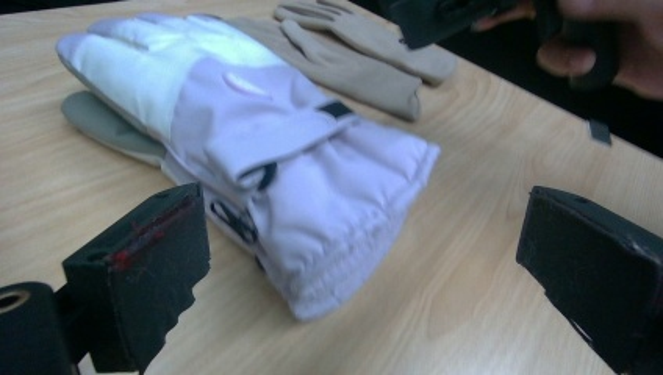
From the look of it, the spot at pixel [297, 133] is 0.174 m from the camera.
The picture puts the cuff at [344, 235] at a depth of 0.154 m.
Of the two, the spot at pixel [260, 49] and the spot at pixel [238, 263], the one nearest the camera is the spot at pixel [238, 263].
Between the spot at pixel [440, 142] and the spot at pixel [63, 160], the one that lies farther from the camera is the spot at pixel [440, 142].
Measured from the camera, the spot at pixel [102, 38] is 0.210 m away.
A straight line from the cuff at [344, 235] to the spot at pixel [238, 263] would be 0.077 m long.
